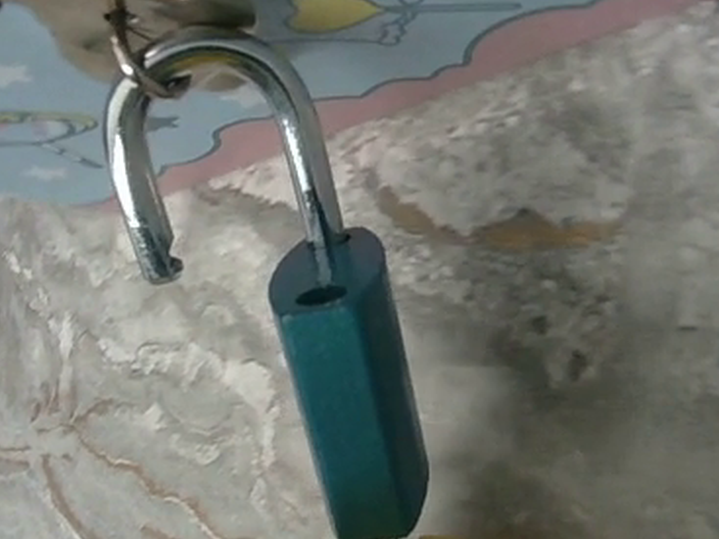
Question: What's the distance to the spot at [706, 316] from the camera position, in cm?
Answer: 7.9 cm

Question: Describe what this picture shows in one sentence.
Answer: An open padlock with a teal body and a silver shackle is seen against a mottled grey and white surface, with a colourful cartoon-like print along the top.

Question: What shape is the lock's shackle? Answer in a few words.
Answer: A curved U or hook shape

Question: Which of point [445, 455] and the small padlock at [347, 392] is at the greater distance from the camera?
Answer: point [445, 455]

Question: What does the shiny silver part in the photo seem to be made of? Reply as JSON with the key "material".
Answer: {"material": "metal"}

